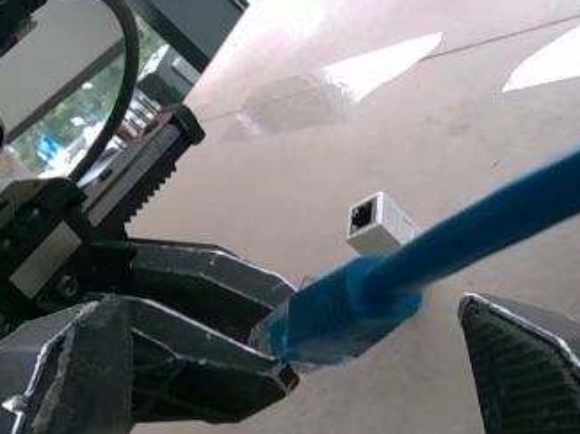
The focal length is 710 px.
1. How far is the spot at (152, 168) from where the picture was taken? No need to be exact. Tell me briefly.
Approximately 8 inches.
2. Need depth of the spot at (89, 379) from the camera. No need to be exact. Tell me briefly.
Estimated at 3 inches.
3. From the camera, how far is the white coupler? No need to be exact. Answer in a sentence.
It's about 11 inches away.
